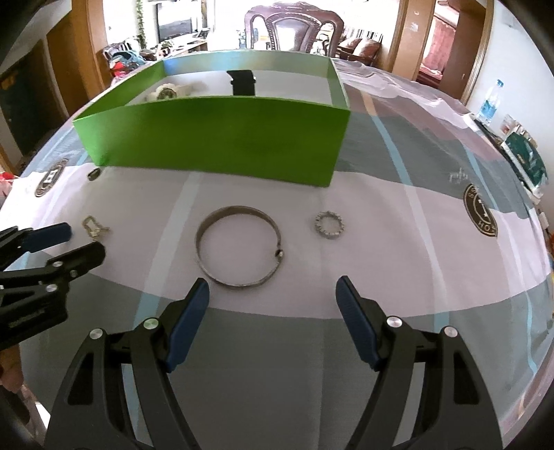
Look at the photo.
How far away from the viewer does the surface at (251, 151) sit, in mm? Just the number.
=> 155
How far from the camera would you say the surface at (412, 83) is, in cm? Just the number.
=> 48.3
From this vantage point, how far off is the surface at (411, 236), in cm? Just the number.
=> 15.3
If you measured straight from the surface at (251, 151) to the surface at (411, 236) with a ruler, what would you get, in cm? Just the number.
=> 14.8
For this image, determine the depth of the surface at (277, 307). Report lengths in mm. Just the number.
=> 122
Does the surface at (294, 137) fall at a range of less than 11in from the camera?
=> Yes
